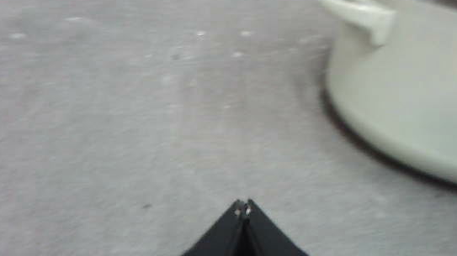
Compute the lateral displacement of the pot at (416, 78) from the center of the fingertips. 4.6in to the right
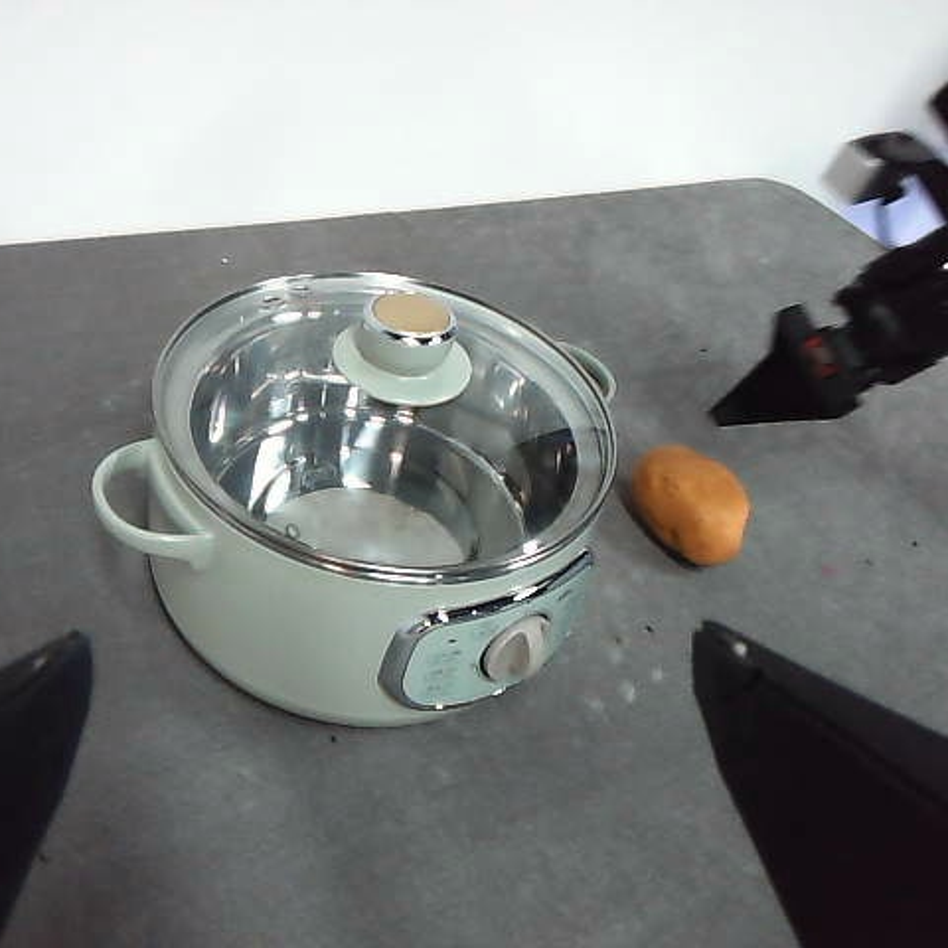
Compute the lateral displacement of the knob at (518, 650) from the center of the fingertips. 2.3in to the right
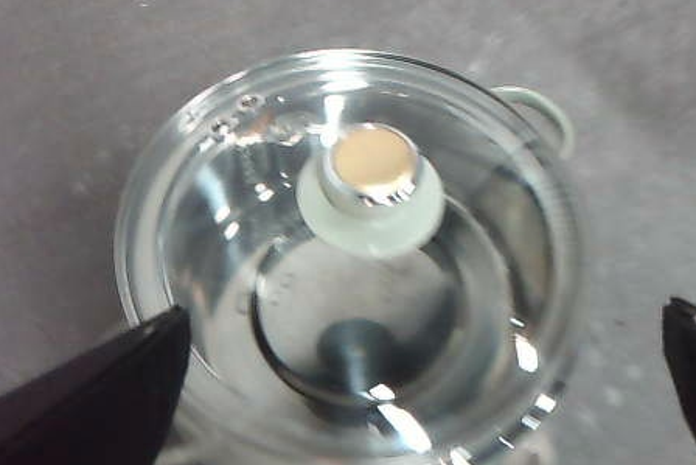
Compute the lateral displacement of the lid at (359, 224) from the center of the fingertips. 1.2in to the left
